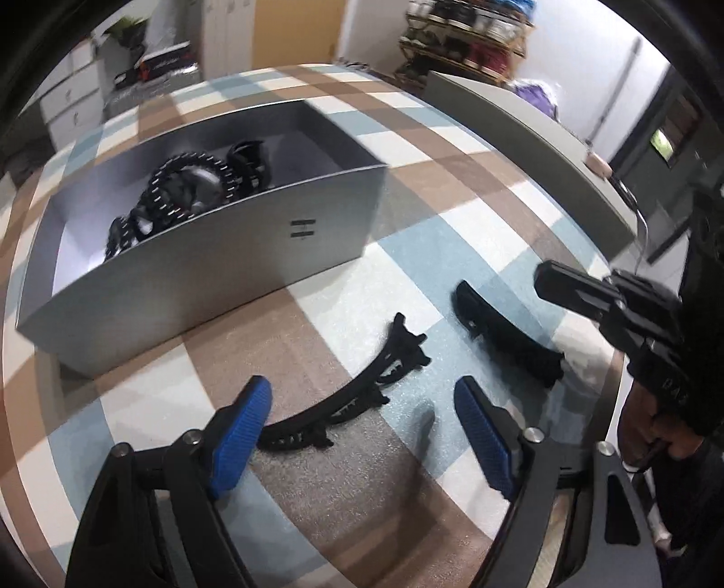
The point at column 429, row 215 is how far from the camera? Round it.
Answer: 20 cm
which one is more distant the point at column 598, row 374 or the point at column 319, row 187
Answer: the point at column 598, row 374
If you measured straight from the point at column 429, row 215 to the point at column 319, row 419 with a ruler, what would you get? Round it.
Answer: 16 cm
Give me the direct distance from the point at column 598, row 374 to the point at column 338, row 445. Round it.
Answer: 21 cm
Say the depth of the point at column 338, row 445. Round it.
Answer: 11 cm
